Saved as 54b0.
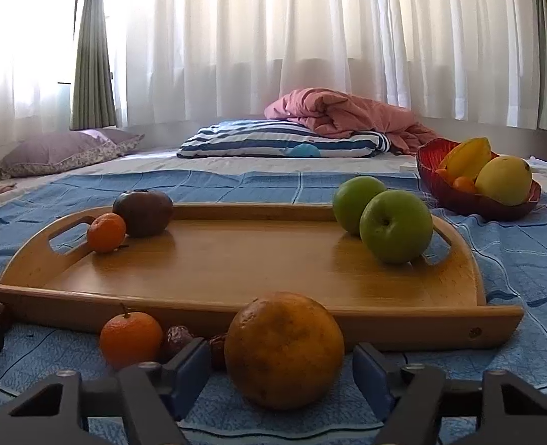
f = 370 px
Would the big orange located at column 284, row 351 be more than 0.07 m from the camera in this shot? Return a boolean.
true

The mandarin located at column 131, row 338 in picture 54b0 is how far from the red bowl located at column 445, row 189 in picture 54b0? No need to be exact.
0.47 m

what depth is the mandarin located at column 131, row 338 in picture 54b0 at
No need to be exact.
0.17 m

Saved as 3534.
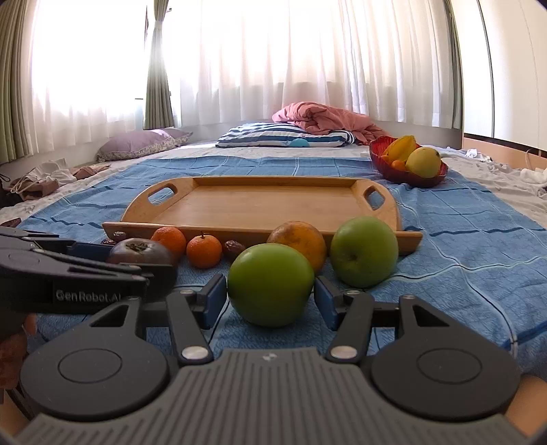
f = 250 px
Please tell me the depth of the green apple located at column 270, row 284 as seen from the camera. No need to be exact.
0.12 m

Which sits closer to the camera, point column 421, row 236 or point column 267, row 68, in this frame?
point column 421, row 236

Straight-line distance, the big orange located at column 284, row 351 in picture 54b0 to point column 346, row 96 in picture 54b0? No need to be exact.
1.24 m

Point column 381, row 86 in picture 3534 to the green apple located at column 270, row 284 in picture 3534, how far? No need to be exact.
1.84 m

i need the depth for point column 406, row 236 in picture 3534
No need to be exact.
0.23 m

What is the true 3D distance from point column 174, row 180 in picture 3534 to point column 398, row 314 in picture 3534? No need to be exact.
0.43 m

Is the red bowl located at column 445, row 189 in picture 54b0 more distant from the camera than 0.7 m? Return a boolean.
false

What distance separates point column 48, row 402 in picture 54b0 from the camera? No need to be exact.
0.07 m

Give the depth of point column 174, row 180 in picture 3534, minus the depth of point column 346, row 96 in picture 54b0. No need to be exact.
-0.81 m

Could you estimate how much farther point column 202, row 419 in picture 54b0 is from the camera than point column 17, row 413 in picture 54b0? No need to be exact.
0.08 m

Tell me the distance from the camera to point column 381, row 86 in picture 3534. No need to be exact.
1.49 m

